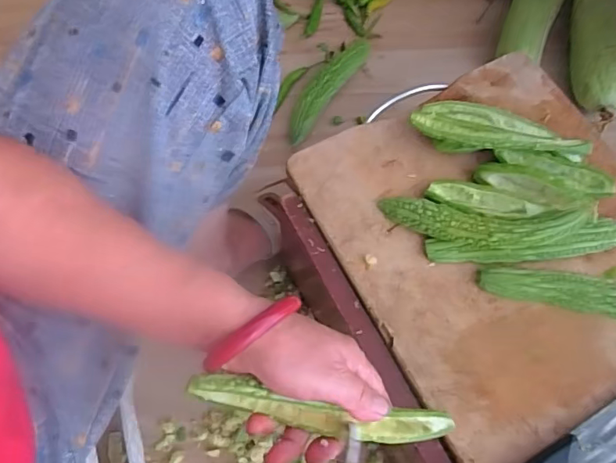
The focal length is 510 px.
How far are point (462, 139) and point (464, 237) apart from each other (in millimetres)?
95

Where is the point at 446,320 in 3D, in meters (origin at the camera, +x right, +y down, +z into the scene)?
(0.121, 0.077, 0.443)

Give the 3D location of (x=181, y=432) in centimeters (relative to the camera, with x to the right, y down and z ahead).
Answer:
(-15.5, 24.7, 62.5)

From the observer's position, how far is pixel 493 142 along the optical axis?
1.522 ft

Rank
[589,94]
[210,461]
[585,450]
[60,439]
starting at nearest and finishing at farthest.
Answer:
1. [60,439]
2. [585,450]
3. [210,461]
4. [589,94]

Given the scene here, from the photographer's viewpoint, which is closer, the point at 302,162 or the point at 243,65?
the point at 243,65

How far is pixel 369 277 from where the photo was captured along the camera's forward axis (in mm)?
457

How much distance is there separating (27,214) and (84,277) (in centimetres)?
4.8

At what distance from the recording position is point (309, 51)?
858mm

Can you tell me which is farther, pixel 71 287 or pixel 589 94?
pixel 589 94

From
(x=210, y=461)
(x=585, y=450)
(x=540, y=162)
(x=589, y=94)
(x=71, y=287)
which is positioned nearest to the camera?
(x=71, y=287)

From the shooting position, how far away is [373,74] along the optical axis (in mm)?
832

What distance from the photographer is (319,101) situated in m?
0.773

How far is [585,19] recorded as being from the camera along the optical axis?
80.7 centimetres

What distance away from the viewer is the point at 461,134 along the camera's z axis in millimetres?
475

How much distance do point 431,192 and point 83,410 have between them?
343mm

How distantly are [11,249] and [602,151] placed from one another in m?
0.510

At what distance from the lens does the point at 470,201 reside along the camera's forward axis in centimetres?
47.6

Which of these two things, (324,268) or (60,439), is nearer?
(60,439)

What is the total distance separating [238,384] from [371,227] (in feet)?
0.712

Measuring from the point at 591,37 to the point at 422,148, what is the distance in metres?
0.474

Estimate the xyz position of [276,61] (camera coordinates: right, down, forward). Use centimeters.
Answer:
(-2.3, -12.5, 37.5)

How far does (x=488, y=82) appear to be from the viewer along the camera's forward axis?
53.6 cm
